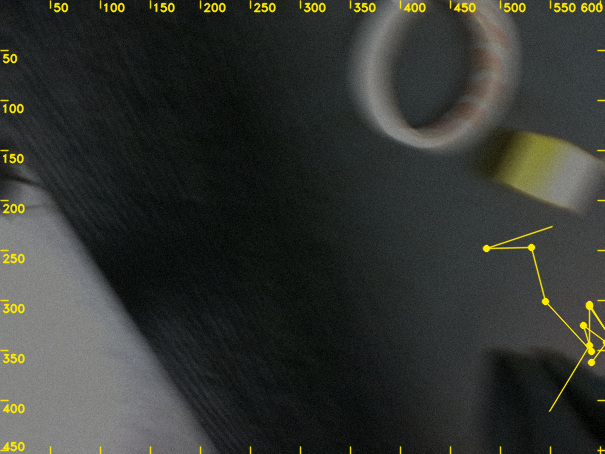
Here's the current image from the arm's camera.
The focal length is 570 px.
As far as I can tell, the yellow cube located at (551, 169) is 389 millimetres from the camera.
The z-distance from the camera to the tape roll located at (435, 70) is 377 millimetres.
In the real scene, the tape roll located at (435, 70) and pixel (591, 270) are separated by 238 millimetres, point to point.
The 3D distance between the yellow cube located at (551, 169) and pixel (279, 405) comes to 248 millimetres.
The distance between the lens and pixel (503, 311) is 463 millimetres.
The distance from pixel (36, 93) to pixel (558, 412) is 273 millimetres.
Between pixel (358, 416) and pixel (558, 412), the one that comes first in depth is pixel (558, 412).
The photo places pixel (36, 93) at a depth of 282 millimetres.
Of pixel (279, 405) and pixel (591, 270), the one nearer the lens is pixel (279, 405).
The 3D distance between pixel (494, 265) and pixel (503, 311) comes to 45 millimetres.
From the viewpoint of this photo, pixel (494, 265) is 444 millimetres away.
